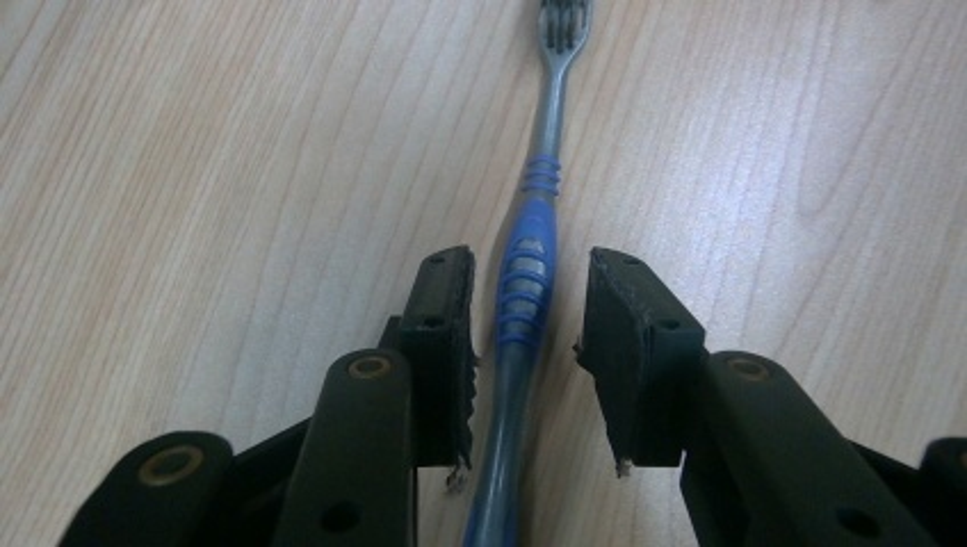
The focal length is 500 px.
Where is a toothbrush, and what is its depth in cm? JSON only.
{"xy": [537, 229], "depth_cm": 11.5}
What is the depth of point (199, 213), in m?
0.131
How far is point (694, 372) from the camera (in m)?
0.074
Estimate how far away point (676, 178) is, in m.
0.123
